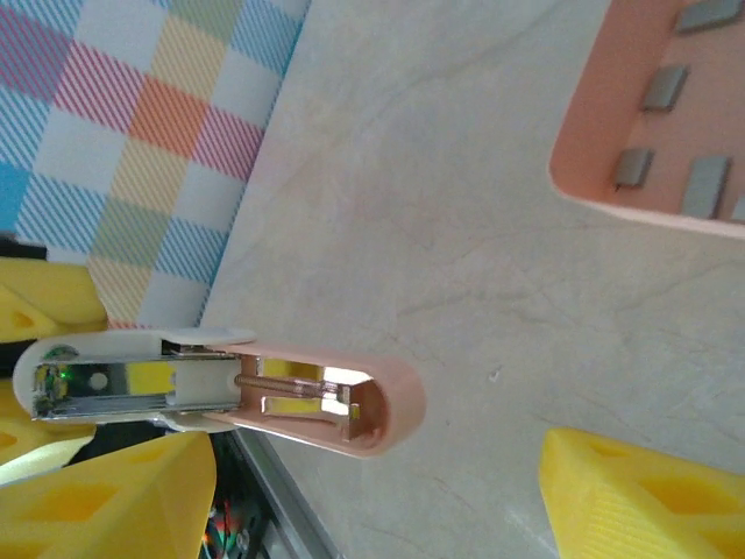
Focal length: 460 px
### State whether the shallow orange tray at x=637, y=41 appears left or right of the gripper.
Right

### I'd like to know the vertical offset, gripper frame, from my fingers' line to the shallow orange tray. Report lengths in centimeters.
Up: 7.9 centimeters

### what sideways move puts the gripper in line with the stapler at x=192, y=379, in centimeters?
Left: 5.1 centimeters

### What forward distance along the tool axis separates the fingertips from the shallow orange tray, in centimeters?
Roughly 16.9 centimeters

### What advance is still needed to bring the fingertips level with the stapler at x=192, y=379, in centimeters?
Roughly 3.6 centimeters

